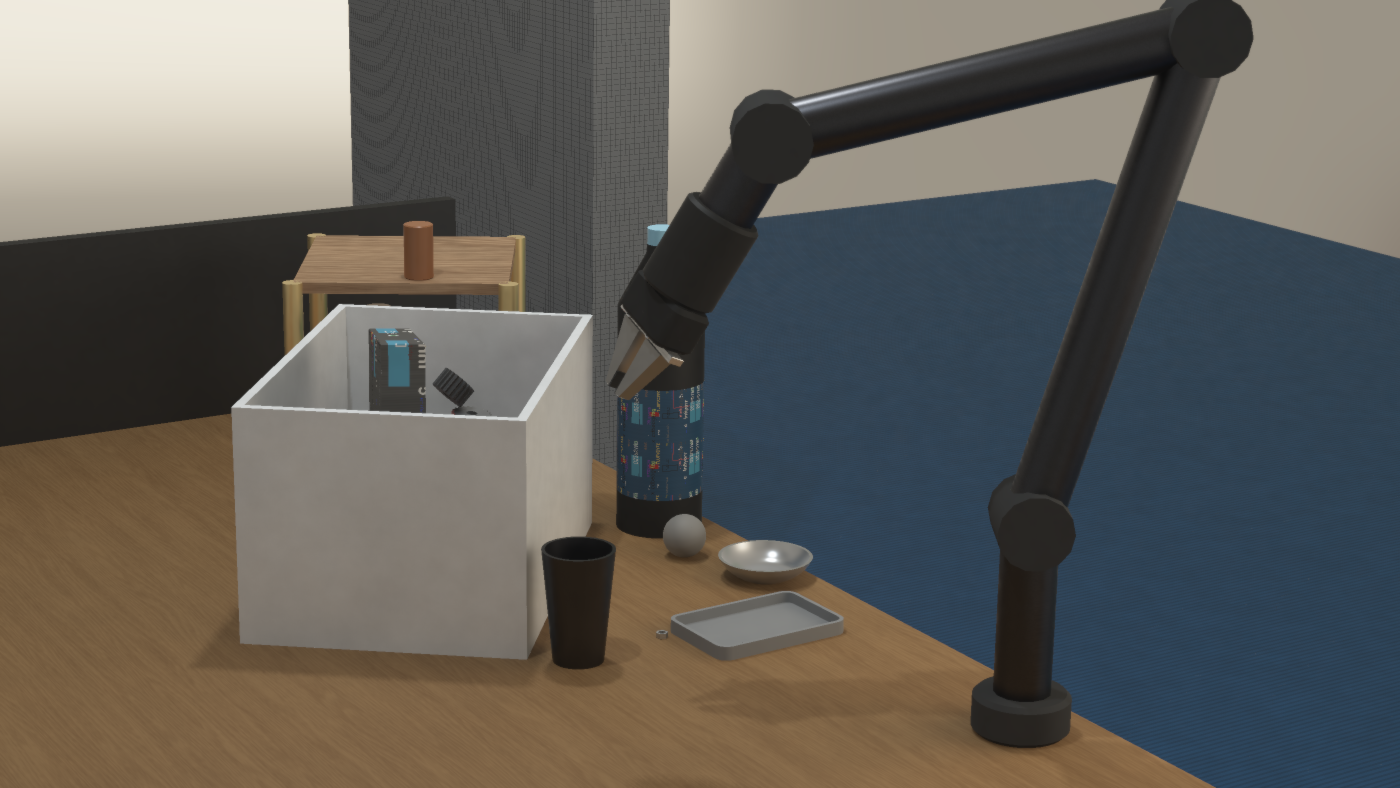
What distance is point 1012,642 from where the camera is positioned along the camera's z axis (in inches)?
81.23

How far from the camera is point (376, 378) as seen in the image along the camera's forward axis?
7.522 ft

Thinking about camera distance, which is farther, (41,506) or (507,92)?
(507,92)

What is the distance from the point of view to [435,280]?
261.9cm

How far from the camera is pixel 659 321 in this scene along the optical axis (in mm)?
1972

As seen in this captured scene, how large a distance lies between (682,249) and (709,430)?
147.92 inches

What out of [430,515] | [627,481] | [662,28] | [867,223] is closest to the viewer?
[430,515]

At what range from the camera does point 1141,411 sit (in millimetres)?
5914

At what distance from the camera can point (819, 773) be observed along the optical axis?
6.615ft

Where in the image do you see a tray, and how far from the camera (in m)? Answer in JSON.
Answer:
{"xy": [756, 625], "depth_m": 2.320}

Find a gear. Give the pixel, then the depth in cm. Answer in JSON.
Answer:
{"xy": [453, 387], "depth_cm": 246.3}

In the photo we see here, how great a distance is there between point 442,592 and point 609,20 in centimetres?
160.5

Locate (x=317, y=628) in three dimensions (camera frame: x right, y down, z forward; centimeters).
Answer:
(-34.0, 20.9, 225.3)

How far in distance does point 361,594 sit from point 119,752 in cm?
28.7

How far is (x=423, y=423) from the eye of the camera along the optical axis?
2190mm

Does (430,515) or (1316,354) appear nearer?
(430,515)

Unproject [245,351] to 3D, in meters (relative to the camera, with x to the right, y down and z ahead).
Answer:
(-0.530, -0.050, 2.952)

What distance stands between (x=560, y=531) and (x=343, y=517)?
0.829 feet

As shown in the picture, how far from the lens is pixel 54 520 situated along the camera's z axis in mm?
2582
